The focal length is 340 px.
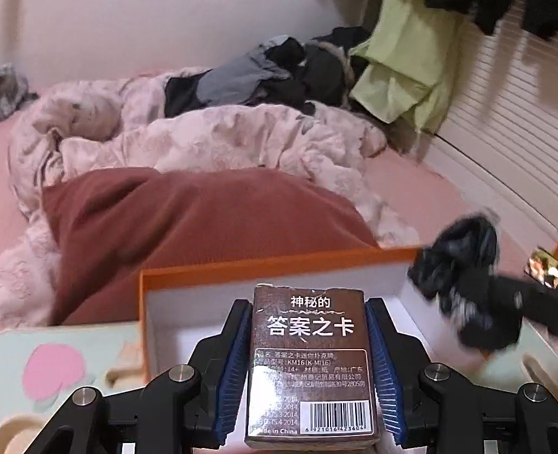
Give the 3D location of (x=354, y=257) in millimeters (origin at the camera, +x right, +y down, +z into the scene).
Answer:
(62, 25, 270)

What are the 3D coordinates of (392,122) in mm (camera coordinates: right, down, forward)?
(392, -365, 1088)

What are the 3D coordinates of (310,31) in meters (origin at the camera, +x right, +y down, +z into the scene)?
(0.116, -0.802, 1.218)

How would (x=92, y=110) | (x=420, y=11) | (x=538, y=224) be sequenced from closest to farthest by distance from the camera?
(x=92, y=110) < (x=538, y=224) < (x=420, y=11)

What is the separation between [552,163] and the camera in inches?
25.01

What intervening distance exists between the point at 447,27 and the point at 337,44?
0.453m

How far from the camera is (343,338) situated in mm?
99

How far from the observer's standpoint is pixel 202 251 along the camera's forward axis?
28.4cm

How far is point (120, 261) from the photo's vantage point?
0.262m

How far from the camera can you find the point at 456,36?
32.03 inches

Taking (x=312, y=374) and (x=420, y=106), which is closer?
(x=312, y=374)

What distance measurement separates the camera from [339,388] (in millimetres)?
89

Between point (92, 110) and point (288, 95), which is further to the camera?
point (288, 95)

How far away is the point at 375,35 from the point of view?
91.5cm

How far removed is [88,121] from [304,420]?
668 millimetres

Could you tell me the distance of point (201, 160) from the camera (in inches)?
20.82

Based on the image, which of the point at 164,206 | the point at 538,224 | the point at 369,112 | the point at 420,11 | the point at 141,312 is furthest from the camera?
the point at 369,112

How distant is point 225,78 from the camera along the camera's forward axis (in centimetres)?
95.6

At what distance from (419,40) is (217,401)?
105.4 cm

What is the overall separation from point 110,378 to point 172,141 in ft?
1.382

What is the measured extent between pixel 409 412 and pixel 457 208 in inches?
35.54

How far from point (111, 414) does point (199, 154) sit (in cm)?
49.9

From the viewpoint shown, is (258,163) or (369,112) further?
(369,112)
